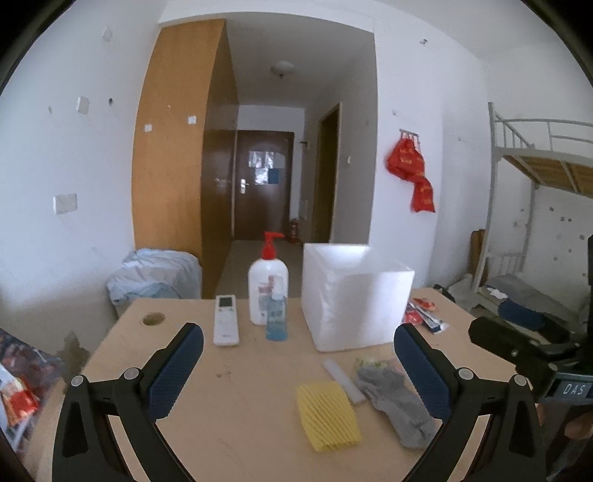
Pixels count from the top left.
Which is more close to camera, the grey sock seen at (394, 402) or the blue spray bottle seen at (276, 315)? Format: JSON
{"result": "grey sock"}
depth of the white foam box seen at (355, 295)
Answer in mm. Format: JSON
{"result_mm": 364}
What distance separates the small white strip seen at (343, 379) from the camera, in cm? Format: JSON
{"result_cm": 32.5}
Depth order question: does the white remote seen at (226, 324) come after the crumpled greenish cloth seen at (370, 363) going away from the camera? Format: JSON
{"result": true}
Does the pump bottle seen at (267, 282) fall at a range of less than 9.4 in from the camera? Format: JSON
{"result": false}
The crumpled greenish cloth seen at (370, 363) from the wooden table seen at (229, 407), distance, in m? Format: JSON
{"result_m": 0.234}
